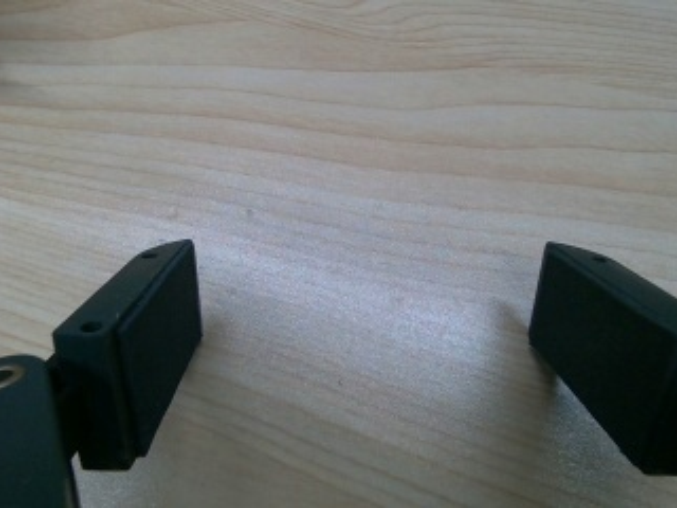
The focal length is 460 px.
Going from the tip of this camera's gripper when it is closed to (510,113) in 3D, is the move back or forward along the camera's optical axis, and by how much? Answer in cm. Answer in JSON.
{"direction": "forward", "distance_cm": 2.1}

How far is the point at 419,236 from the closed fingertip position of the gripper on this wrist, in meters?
0.02

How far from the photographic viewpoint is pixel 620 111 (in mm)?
134

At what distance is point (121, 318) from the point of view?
6.1 centimetres

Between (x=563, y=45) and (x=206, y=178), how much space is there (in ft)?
0.39

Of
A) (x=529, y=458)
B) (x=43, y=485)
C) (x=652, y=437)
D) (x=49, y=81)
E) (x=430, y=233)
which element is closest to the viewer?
(x=43, y=485)

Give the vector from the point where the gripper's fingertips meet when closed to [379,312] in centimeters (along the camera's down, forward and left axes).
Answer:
(0.7, -0.9, -0.3)

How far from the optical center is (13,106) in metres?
0.13

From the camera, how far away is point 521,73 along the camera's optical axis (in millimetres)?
141

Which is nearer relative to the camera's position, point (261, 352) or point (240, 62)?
point (261, 352)

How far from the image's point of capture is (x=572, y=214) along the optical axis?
0.12 metres

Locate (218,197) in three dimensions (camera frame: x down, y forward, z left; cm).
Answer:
(-1.4, 11.8, 3.1)

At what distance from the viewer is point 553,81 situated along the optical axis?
0.458ft

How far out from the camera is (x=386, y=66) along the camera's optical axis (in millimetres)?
142

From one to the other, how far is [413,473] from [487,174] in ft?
0.25

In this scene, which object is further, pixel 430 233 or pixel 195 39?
pixel 195 39

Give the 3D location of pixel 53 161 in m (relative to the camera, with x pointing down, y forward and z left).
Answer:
(-0.025, 0.123, 0.078)

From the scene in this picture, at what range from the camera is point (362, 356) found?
0.323 feet

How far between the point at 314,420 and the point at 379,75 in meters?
0.10

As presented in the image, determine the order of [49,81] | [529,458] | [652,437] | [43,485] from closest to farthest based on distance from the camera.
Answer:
[43,485] < [652,437] < [529,458] < [49,81]

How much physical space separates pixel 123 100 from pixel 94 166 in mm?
25

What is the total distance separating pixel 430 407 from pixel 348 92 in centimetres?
9.1

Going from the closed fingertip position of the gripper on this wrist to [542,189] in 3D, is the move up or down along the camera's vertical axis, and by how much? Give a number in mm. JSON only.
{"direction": "up", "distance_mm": 23}

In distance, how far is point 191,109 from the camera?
132mm

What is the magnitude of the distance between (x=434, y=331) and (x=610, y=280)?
38 millimetres

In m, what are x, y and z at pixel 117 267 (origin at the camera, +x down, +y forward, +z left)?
(0.003, 0.108, 0.053)

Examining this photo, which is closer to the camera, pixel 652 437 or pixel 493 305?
pixel 652 437
